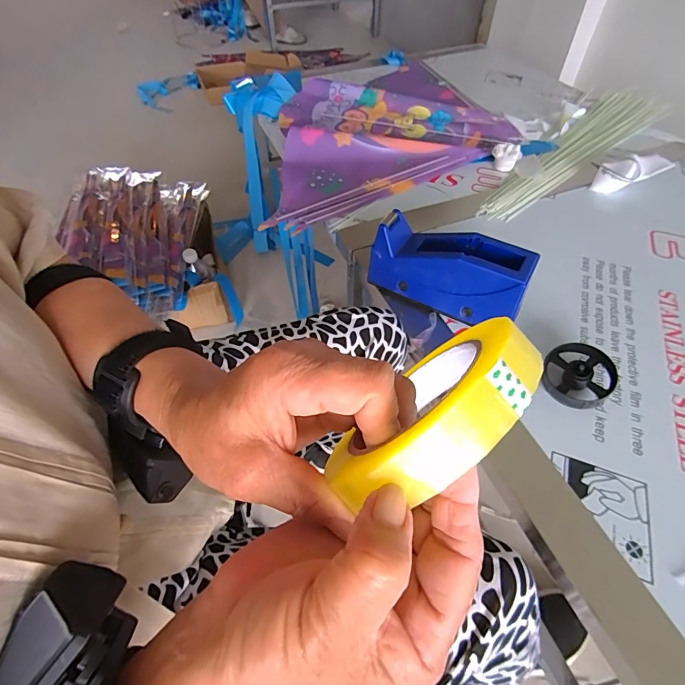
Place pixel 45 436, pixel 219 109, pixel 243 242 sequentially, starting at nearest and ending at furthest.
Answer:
pixel 45 436
pixel 243 242
pixel 219 109

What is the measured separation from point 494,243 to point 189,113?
6.733 ft

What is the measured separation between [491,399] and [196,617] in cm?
14.1

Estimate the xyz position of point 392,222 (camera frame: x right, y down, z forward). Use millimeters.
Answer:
(67, -163, 541)

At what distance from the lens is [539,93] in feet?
3.231

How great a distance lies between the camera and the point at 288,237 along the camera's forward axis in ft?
2.267

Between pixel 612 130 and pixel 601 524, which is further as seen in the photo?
pixel 612 130

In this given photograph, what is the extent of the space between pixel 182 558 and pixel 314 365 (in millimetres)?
206

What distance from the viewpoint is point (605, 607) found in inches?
13.93

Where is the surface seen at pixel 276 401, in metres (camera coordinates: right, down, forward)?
(-0.026, 0.023, 0.166)

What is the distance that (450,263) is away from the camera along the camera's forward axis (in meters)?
0.491

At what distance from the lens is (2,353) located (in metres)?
0.185

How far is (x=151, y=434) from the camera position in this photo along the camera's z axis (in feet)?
0.819

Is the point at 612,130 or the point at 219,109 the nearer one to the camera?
the point at 612,130

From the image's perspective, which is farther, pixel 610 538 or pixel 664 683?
pixel 610 538

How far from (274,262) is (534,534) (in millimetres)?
1099

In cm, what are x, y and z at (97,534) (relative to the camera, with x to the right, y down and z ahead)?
(-12.1, 9.4, 20.9)

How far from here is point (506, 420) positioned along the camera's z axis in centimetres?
14.6

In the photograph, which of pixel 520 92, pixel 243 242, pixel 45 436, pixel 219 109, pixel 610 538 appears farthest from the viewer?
pixel 219 109

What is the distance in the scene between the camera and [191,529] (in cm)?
29.7

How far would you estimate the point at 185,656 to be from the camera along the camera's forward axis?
156 mm

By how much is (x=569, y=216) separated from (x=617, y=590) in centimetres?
56.0
